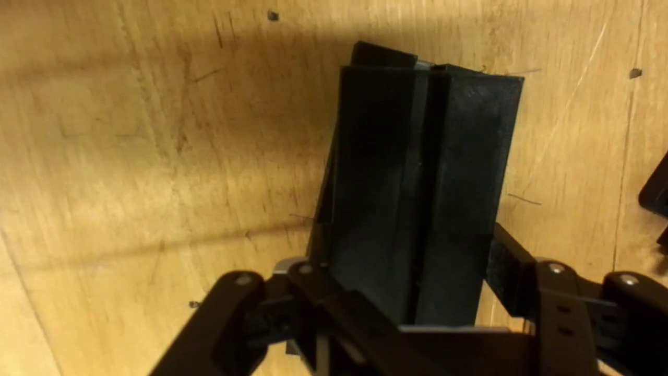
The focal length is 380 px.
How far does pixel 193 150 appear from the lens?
175 millimetres

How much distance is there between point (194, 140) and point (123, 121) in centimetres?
3.1

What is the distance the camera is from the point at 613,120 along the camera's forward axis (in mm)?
187

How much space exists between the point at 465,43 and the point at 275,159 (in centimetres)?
10.0

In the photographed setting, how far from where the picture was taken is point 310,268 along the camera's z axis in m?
0.121

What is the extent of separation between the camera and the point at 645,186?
0.652 feet

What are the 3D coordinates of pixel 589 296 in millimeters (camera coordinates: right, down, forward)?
(76, 32, 115)

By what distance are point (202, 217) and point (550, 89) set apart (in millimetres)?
176

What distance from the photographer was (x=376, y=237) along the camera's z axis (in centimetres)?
15.0

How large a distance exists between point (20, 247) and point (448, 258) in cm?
19.6

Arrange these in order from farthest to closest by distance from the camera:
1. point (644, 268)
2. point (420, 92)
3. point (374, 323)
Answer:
point (644, 268) → point (420, 92) → point (374, 323)

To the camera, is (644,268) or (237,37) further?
(644,268)

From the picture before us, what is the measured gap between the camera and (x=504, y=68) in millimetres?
175

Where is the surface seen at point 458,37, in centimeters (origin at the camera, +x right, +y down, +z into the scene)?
(5.4, -6.8, 17.0)

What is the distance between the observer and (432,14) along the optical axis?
6.53 inches

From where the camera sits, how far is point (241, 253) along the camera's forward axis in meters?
0.192

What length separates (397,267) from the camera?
6.15 inches

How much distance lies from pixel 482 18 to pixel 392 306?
0.130 m

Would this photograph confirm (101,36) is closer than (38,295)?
Yes

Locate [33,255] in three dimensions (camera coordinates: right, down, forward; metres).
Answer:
(-0.144, 0.031, 0.183)

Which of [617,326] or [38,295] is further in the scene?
[38,295]

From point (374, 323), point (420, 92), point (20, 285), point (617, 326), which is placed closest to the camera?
point (374, 323)
